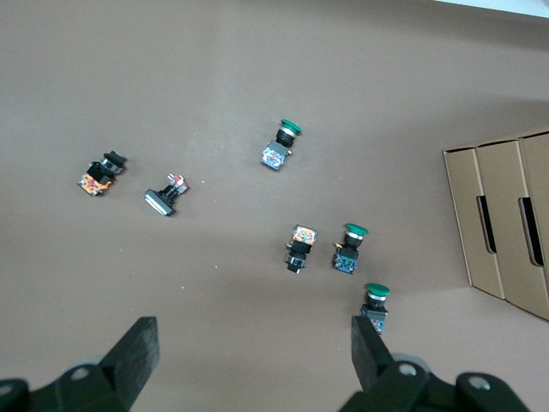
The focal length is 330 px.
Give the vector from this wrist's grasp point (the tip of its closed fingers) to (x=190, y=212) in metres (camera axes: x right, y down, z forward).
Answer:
(-0.132, -0.051, 0.390)

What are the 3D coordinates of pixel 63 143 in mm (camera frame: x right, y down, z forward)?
(-351, -105, 543)

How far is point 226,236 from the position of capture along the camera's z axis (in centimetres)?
55.8

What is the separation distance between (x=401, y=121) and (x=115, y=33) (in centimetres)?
49.3

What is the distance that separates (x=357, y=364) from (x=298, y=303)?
0.438 m

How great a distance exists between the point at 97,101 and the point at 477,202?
0.623 meters

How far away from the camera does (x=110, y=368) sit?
0.373 ft

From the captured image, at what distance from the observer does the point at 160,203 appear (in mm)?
526

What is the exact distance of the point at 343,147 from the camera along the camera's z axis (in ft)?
1.818

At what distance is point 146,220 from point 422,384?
0.526 metres

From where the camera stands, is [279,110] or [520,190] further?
[279,110]

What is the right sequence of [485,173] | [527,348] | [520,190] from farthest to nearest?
[527,348], [485,173], [520,190]

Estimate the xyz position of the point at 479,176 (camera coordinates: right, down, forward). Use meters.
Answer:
(0.296, -0.045, 0.482)

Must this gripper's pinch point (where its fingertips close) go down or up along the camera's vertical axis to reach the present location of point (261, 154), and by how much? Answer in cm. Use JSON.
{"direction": "up", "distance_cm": 14.8}

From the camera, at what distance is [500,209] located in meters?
0.452

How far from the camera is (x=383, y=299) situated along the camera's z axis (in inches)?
21.23

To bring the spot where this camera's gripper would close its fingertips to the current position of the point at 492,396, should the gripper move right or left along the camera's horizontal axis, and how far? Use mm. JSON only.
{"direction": "right", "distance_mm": 70}

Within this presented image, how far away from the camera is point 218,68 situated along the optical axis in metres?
0.542

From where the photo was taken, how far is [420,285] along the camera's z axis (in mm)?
571

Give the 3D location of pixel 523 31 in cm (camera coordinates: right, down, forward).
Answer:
(41.2, -29.4, 55.0)

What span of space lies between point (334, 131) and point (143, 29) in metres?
0.354

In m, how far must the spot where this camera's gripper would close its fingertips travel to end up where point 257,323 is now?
0.428

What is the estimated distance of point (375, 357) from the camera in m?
0.115

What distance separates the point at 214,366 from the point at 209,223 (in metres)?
0.248

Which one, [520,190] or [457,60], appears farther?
[457,60]

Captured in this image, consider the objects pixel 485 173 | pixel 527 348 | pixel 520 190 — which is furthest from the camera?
pixel 527 348
